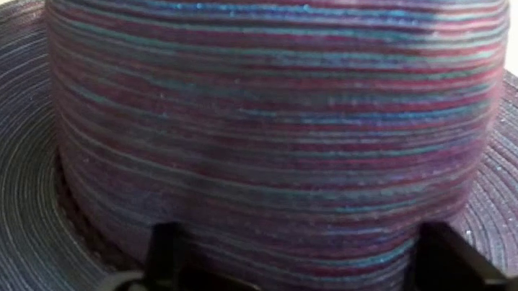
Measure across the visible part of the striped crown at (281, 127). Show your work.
Physical size ≈ 12.8 cm
Edges: (58, 127), (488, 127)
Size in the image = 488 − 58 = 430 px
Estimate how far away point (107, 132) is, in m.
0.156
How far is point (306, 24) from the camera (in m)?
0.125
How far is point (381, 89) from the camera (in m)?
0.130
